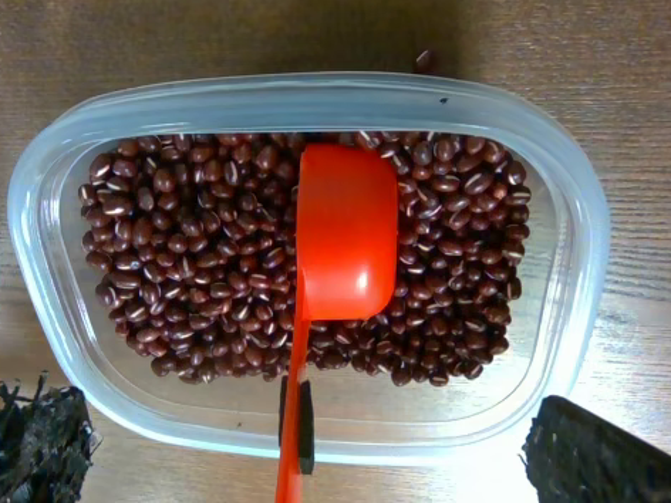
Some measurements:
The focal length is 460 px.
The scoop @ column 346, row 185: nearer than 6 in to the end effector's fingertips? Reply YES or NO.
YES.
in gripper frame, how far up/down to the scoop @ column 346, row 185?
Up: 1.3 in.
